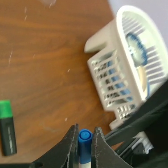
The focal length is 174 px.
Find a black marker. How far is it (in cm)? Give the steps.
Location: (7, 136)
Endpoints: (2, 100), (10, 155)
Size in the image = √((10 − 2)² + (155 − 100)²) = 56 px
Physical size ≈ 10.4 cm
Depth = focal length × physical size / size in the image = 174 × 10.4 / 56 = 32.3 cm
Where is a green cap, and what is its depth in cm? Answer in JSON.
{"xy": [3, 109], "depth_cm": 32.8}
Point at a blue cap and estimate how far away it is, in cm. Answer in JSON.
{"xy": [84, 141], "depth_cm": 12.5}
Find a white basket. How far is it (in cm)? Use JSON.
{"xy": [129, 18], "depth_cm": 55.6}
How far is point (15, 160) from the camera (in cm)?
33.9
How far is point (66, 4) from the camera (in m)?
0.542
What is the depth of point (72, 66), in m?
0.509
